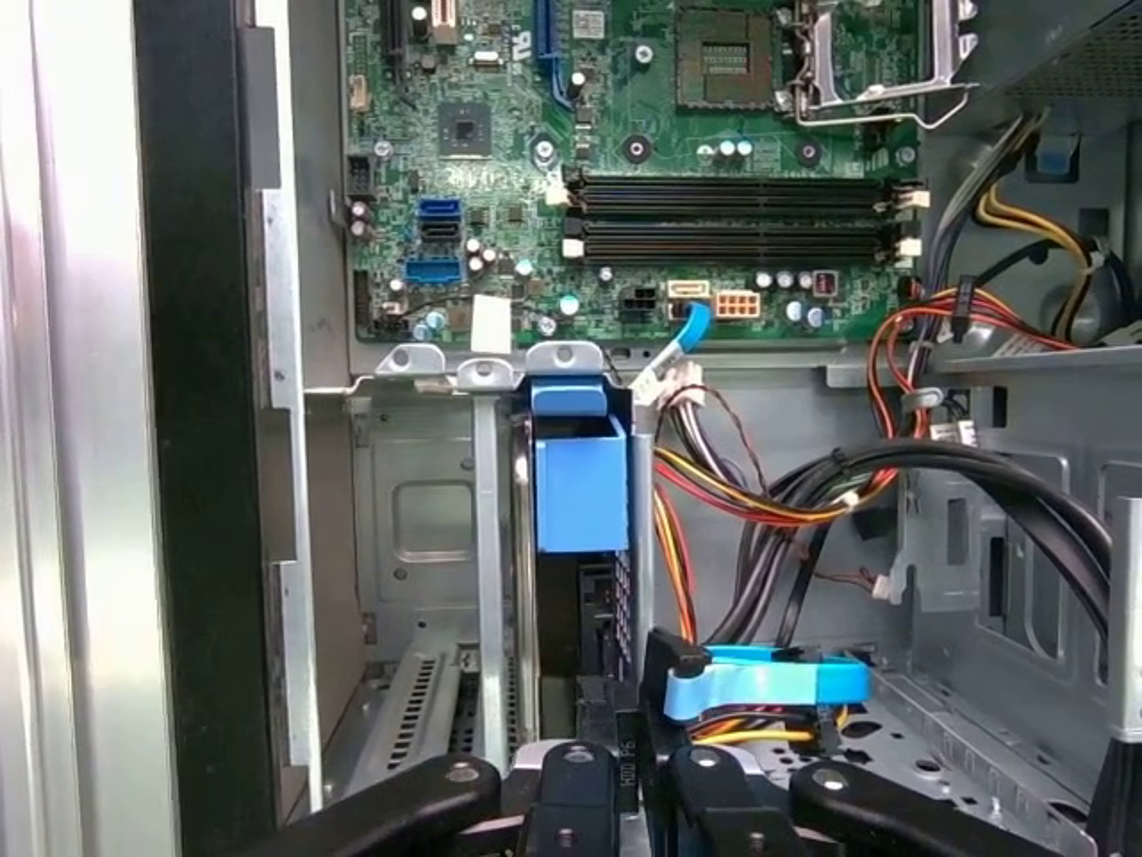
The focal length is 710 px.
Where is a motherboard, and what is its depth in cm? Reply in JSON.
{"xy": [593, 161], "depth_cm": 30.5}
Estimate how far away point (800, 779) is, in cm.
10.6
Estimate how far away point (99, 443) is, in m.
0.31
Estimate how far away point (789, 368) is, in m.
0.33
